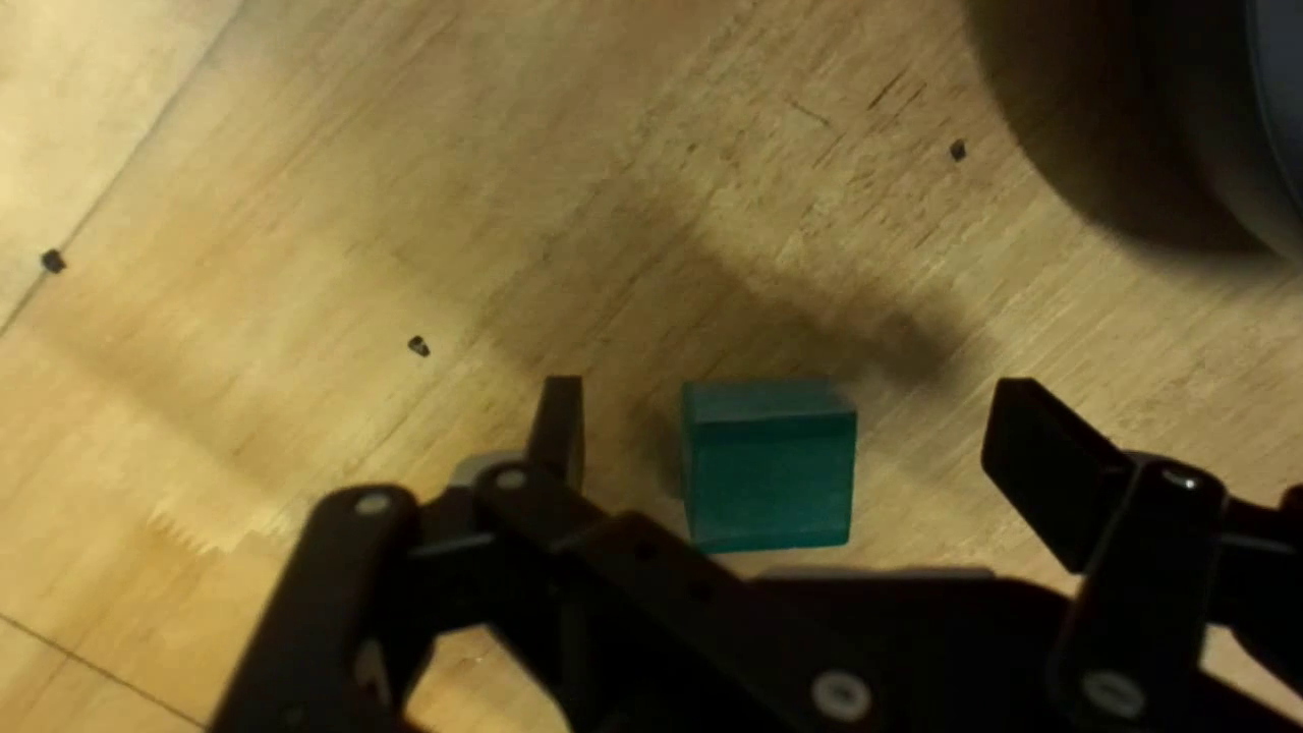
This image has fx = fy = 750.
Please tell me the depth of the bowl as seen from the camera. (in inches) Format: JSON
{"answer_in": 5.7}
How wide does the cube measure in inches? Format: JSON
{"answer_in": 1.6}
Between the bowl at (1226, 144) and the cube at (772, 478), what's the distance in inches? Format: JSON
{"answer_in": 4.4}
